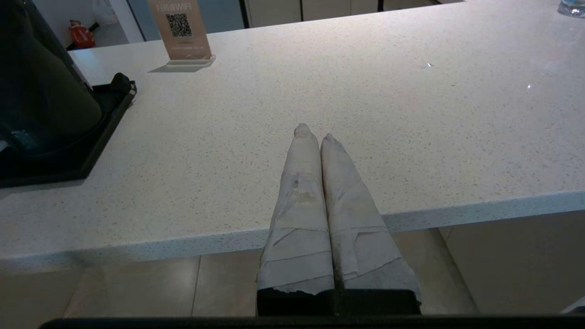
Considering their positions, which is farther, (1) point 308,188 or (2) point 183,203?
(2) point 183,203

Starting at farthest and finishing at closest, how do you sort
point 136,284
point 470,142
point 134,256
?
point 136,284
point 470,142
point 134,256

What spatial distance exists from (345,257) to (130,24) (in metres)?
2.08

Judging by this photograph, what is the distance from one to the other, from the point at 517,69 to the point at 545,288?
0.57 metres

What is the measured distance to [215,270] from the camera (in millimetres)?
1135

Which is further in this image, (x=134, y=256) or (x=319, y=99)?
(x=319, y=99)

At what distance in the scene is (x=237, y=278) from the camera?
3.619 ft

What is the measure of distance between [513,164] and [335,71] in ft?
1.04

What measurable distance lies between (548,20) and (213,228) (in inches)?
30.69

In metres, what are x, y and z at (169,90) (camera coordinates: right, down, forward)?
(-0.235, -0.141, 0.552)

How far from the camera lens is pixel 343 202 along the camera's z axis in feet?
0.33

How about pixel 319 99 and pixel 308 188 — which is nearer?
pixel 308 188

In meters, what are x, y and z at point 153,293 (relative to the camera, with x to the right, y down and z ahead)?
(-0.526, 0.481, 1.091)

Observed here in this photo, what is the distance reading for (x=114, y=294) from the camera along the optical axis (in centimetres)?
110.3

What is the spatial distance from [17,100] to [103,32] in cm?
350.9

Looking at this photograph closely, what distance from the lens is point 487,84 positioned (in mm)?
471

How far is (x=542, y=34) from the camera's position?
22.51 inches

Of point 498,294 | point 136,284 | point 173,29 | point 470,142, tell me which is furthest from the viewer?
point 136,284

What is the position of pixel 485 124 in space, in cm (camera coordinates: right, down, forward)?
(26.5, -5.5, 40.4)

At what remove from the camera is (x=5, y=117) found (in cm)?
37.1

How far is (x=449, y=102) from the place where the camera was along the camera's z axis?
0.45 meters

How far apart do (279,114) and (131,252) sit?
0.901ft

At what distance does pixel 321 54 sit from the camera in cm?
59.8
